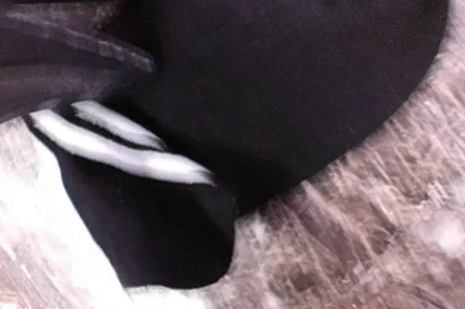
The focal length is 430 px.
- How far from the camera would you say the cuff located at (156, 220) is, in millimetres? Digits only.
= 121
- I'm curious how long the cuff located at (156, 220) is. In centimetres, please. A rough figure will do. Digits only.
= 6
